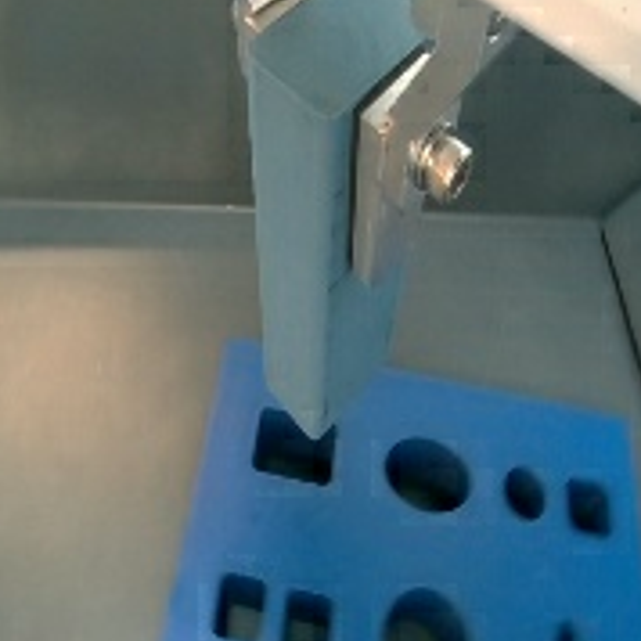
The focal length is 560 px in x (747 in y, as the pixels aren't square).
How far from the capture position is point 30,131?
1.316ft

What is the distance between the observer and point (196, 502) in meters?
0.28

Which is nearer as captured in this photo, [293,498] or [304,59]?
[304,59]

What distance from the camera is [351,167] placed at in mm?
127

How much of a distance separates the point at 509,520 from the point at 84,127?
0.34 meters

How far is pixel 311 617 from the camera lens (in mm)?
285

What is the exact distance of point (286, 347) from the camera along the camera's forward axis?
0.568ft

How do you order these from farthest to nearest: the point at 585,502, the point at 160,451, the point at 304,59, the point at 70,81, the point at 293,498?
the point at 70,81 > the point at 160,451 > the point at 585,502 > the point at 293,498 > the point at 304,59

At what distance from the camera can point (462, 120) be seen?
402 millimetres

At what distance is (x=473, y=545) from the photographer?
0.926ft

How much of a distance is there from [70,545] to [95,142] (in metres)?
0.22

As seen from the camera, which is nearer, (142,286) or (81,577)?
(81,577)

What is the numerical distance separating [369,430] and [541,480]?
0.09 m

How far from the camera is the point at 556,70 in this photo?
0.38 metres

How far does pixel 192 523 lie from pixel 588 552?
0.20 metres

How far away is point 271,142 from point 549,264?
0.35m

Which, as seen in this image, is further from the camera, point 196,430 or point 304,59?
point 196,430

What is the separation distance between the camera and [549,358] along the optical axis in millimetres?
392

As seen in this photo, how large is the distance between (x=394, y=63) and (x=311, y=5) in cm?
2.3

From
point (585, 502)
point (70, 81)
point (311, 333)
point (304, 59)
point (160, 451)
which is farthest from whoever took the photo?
point (70, 81)

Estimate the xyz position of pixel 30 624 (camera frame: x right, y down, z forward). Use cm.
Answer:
(-15.9, 12.5, 30.0)

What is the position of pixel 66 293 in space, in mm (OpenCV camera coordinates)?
(-182, -15, 396)

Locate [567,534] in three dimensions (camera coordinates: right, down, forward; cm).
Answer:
(12.5, 8.2, 28.7)
